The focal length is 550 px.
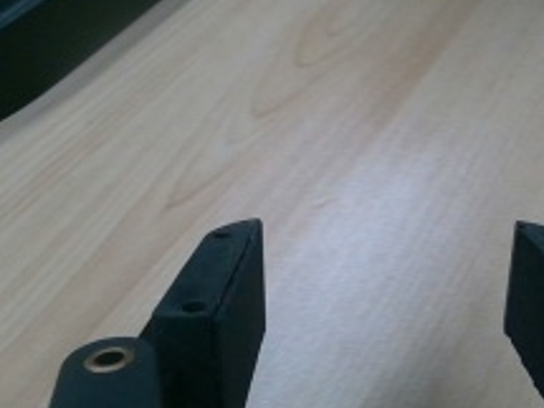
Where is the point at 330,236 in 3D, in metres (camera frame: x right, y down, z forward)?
(0.017, 0.010, 0.159)

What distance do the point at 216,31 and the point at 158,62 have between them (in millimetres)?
28

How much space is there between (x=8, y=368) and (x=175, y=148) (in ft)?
0.28

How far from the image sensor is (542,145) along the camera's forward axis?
0.16 m

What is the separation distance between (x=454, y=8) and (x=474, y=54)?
0.101ft

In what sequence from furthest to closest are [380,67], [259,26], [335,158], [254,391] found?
[259,26]
[380,67]
[335,158]
[254,391]

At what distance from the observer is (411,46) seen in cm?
20.7

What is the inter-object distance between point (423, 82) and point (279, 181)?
0.210 feet

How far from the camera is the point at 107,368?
6.8 centimetres

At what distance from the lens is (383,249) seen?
15.2cm

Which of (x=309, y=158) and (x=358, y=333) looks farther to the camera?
(x=309, y=158)

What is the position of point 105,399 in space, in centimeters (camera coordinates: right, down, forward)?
(-1.8, 2.2, 6.2)

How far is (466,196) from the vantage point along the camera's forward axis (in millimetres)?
157

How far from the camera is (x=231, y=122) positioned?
202 mm

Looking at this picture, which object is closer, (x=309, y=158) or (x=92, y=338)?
(x=92, y=338)

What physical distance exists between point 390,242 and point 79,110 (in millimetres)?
140

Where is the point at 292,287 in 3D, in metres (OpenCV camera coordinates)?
(0.006, 0.023, 0.151)

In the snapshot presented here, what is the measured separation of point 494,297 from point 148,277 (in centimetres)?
9.8

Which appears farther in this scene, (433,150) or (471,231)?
(433,150)

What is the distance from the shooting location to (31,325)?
164mm

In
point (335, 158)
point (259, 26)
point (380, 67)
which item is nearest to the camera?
point (335, 158)

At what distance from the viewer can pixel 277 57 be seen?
22.1 cm

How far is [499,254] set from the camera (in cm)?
14.2
